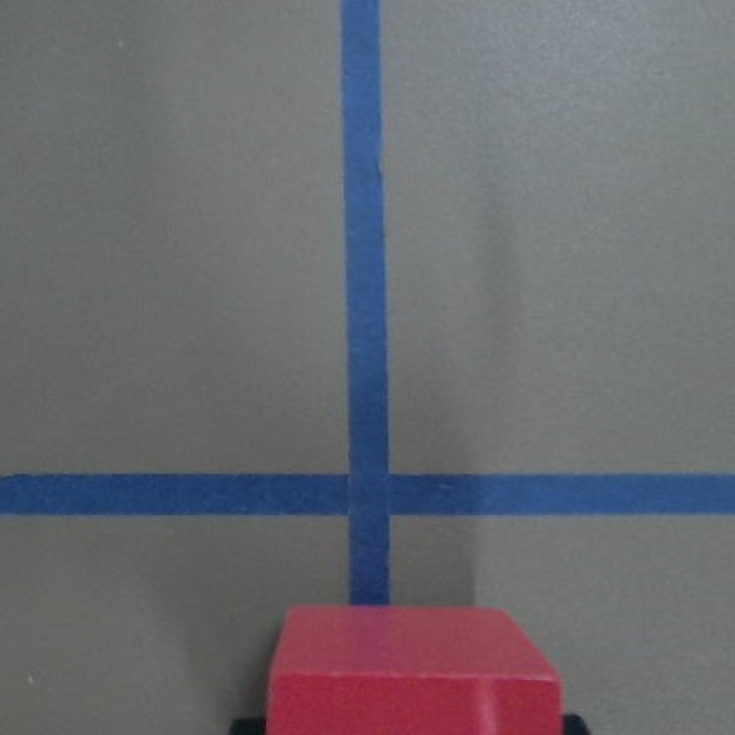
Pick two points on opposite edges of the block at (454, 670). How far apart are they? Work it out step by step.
Actual span ~ 5.1 cm
Edges: (272, 670), (553, 670)
Span in the image = 553 - 272 = 281 px
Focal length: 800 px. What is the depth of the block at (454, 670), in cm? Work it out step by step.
Depth = focal length * actual span / span in the image = 800 * 5.1 / 281 = 14.5 cm
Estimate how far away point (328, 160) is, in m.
0.21
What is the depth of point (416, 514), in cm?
19.9
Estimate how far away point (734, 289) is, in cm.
20.5
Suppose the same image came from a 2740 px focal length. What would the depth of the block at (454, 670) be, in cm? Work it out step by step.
Depth = focal length * actual span / span in the image = 2740 * 5.1 / 281 = 49.7 cm
